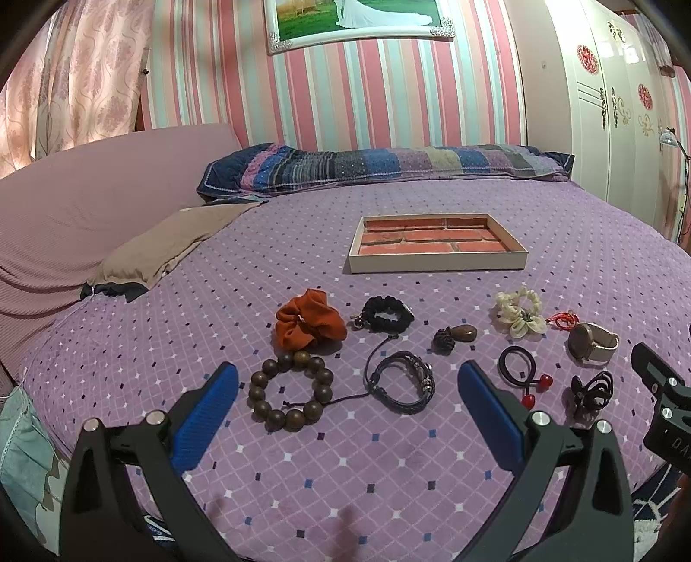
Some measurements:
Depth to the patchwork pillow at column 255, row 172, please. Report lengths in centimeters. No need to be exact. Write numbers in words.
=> One hundred thirty-five centimetres.
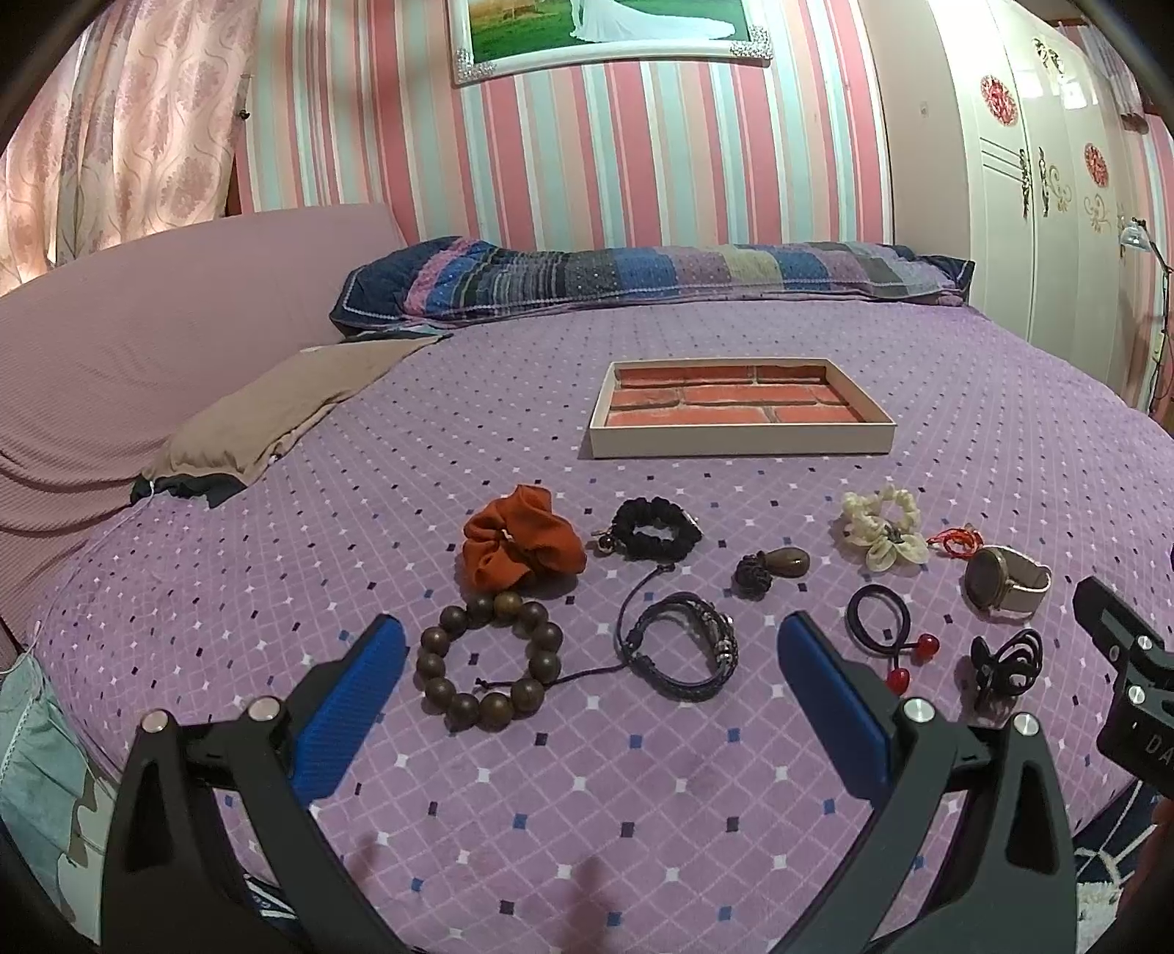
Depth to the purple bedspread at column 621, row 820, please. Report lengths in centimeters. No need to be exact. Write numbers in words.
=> Eighteen centimetres.
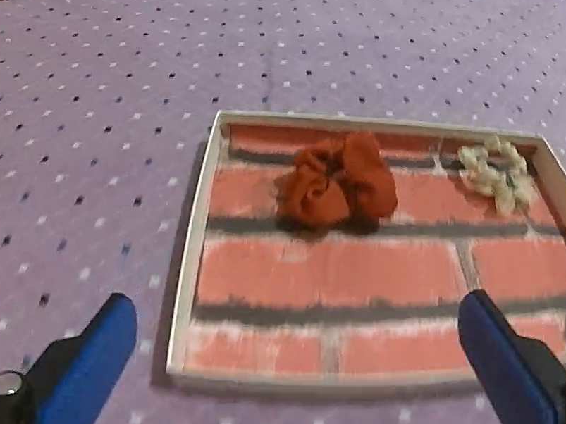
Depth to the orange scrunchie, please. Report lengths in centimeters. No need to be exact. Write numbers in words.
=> Thirty-three centimetres.
